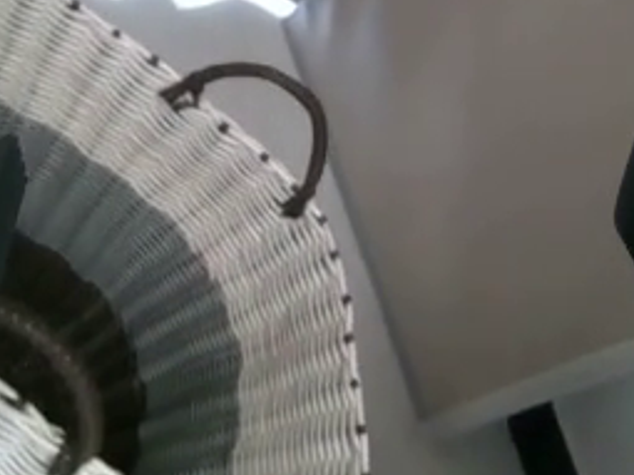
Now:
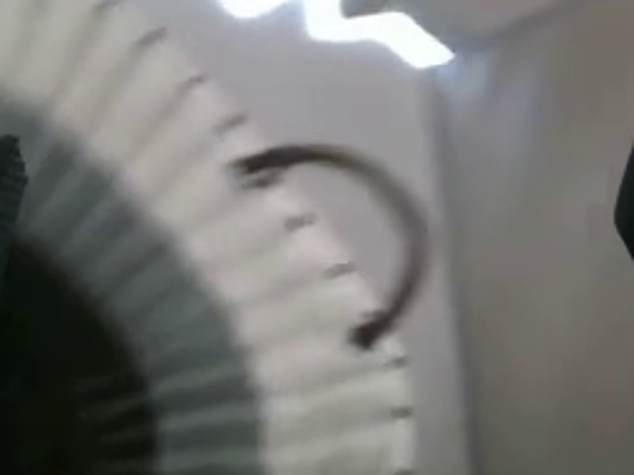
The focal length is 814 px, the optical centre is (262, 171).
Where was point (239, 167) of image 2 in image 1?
[166, 95]
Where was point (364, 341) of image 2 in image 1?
[291, 212]
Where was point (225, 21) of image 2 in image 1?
[100, 0]
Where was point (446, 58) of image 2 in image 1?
[293, 6]
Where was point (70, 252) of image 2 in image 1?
[27, 214]
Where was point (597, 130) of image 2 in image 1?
[433, 38]
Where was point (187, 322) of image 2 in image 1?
[142, 246]
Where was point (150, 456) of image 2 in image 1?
[133, 371]
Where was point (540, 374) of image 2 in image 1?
[432, 251]
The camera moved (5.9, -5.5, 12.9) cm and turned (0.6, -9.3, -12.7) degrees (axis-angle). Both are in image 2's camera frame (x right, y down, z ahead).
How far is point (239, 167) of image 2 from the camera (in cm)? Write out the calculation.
Match in image 1: (166, 95)
Lens distortion: small
With the camera's turn undone = (166, 95) rotated by (-0.6, 9.3, 12.7) degrees = (316, 99)
Shift in x = 316 - 239 = 77 px
Pixels from centre = 316 - 262 = 54 px
Depth = (focal length * move right - pixels from centre * move ahead) / shift = (814 * 5.9 - 54 * 12.9) / 77 = (4802.6 - 696.6) / 77 = 4106 / 77 = 53.3 cm
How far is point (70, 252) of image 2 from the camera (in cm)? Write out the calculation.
Match in image 1: (27, 214)
Lens distortion: small
With the camera's turn undone = (27, 214) rotated by (-0.6, 9.3, 12.7) degrees = (159, 184)
Shift in x = 159 - 70 = 89 px
Pixels from centre = 159 - 262 = -103 px
Depth = (focal length * move right - pixels from centre * move ahead) / shift = (814 * 5.9 - (-103) * 12.9) / 89 = (4802.6 - (-1328.7)) / 89 = 6131.3 / 89 = 68.9 cm
